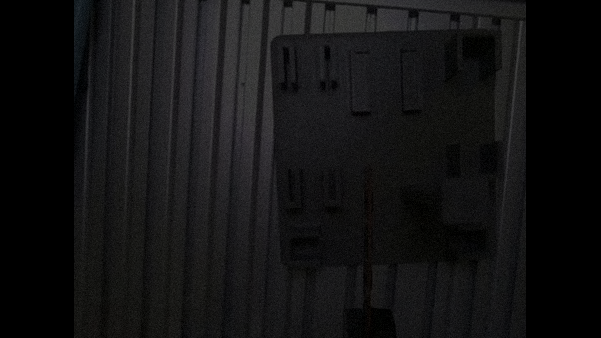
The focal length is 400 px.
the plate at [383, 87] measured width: 7.9 in
